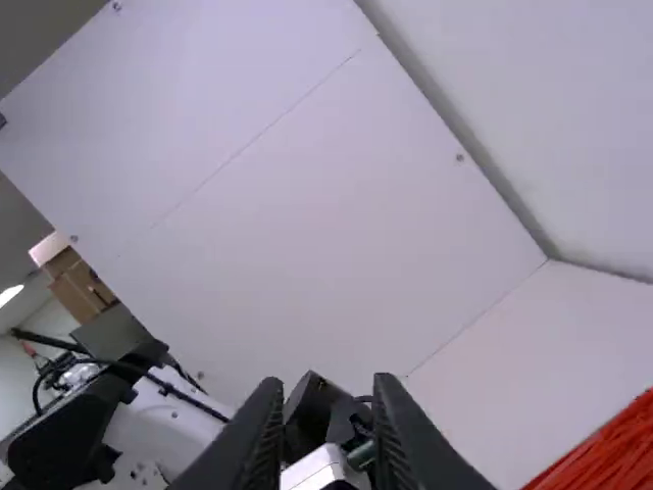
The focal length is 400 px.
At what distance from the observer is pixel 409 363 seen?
882 millimetres

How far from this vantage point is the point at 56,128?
0.809 meters

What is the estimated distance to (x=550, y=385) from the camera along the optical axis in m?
0.587

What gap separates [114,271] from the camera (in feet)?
2.762

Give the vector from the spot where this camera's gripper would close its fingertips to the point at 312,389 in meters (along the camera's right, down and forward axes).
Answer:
(-0.012, 0.074, 0.217)

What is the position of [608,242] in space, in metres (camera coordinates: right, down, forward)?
(0.480, -0.012, 0.677)

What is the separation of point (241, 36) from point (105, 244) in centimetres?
51.2

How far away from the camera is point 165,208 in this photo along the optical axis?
831 millimetres

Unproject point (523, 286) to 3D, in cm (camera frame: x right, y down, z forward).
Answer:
(42.2, 7.9, 85.8)

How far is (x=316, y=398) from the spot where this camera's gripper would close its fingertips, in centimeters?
22.5

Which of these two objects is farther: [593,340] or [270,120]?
[270,120]

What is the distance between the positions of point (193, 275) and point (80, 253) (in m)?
0.242

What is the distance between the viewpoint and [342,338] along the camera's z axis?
2.856ft

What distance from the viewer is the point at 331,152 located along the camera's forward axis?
0.833m

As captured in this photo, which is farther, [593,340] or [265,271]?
[265,271]

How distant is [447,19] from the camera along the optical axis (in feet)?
2.144

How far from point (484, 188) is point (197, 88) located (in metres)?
0.633

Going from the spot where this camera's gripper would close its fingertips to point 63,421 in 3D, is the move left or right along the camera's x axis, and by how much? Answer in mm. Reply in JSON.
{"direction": "left", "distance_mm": 207}

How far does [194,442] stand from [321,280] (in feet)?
1.801

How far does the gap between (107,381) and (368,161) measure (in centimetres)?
65.1

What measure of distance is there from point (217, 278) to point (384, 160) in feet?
1.408

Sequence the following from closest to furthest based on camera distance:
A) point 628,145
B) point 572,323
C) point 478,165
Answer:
point 628,145 < point 572,323 < point 478,165

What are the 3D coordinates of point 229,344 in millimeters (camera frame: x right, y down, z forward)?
(-213, 205, 864)

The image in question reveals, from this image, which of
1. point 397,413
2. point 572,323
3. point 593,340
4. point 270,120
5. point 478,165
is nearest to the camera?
point 397,413

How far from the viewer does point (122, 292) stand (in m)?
0.847

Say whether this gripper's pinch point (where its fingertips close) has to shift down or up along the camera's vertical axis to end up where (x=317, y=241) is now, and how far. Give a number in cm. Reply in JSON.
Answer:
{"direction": "up", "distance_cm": 5.2}

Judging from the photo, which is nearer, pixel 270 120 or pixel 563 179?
pixel 563 179
